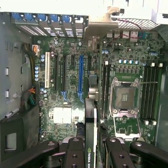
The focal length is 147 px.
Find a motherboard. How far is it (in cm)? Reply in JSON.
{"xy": [66, 114], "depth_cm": 37.3}
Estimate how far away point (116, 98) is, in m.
0.374
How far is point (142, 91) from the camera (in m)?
0.375
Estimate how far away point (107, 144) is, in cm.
10.2
